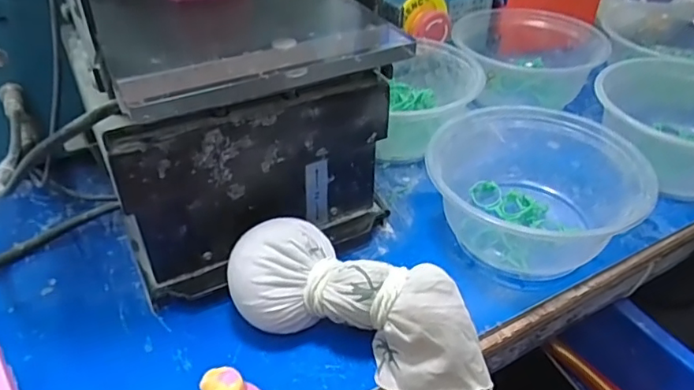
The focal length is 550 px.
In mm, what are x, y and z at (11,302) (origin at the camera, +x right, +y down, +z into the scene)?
(-202, 65, 335)

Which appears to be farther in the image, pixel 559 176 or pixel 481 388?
pixel 559 176

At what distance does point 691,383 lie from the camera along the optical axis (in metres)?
0.380

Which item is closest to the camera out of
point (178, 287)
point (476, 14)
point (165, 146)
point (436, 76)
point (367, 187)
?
point (165, 146)

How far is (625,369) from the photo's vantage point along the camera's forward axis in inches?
16.77

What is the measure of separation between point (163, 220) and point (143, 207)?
0.053ft

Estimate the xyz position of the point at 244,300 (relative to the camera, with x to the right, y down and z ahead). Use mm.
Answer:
(-55, 57, 296)

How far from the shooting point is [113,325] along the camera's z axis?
1.060 ft

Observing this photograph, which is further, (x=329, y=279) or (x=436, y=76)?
(x=436, y=76)

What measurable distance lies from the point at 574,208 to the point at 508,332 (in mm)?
115

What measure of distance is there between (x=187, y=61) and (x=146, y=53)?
0.82 inches

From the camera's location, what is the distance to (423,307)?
0.915ft

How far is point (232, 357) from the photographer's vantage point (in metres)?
0.306

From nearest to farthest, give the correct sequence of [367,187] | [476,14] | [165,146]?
[165,146]
[367,187]
[476,14]

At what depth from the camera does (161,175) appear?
27.9cm

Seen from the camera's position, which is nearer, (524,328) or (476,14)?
(524,328)

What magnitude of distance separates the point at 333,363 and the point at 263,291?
0.056 meters

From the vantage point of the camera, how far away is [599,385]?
0.427 metres

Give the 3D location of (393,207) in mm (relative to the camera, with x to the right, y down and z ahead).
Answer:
(34, 9, 402)

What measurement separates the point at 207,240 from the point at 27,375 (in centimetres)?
11.6

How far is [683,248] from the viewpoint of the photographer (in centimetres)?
40.8

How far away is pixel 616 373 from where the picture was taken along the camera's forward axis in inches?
17.17

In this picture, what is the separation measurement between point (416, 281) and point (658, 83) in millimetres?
306
